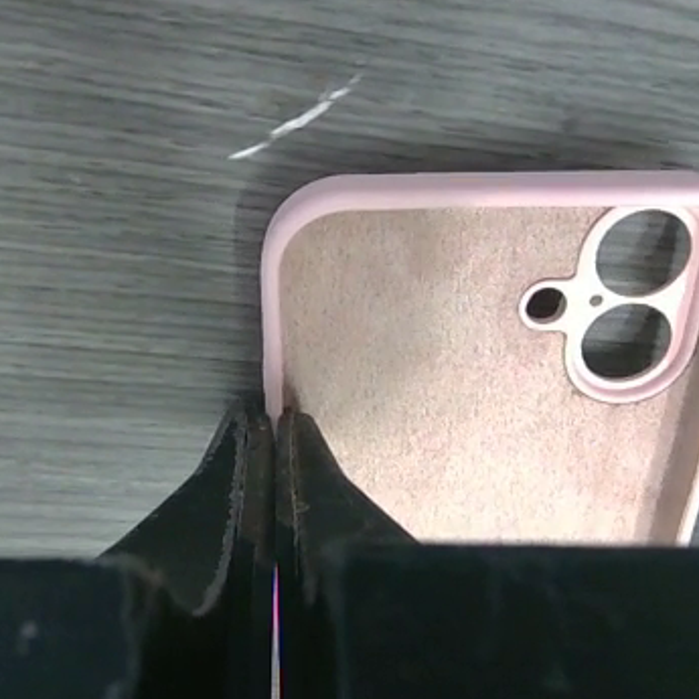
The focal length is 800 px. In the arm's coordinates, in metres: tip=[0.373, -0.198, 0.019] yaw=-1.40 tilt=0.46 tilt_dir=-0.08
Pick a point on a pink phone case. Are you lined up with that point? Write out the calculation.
Pink phone case: at (464, 400)
Spot straight below the gripper: (269, 416)
Gap right in the image ≈ 0.037 m
Gap up in the image ≈ 0.004 m
Image right, in the arm's axes = (cos(yaw), sin(yaw)) = (cos(-1.40), sin(-1.40)) = (0.170, -0.985)
Image up, in the arm's axes = (-sin(yaw), cos(yaw)) = (0.985, 0.170)
Move = gap right × image right + gap up × image up = 0.037 × (0.170, -0.985) + 0.004 × (0.985, 0.170) = (0.010, -0.036) m
New position = tip + move = (0.373, -0.198) + (0.010, -0.036) = (0.383, -0.234) m
Length of the move = √(0.010² + (-0.036)²) = 0.037 m
Lined up (within 0.02 m)? 0.037 ≥ 0.02, so no
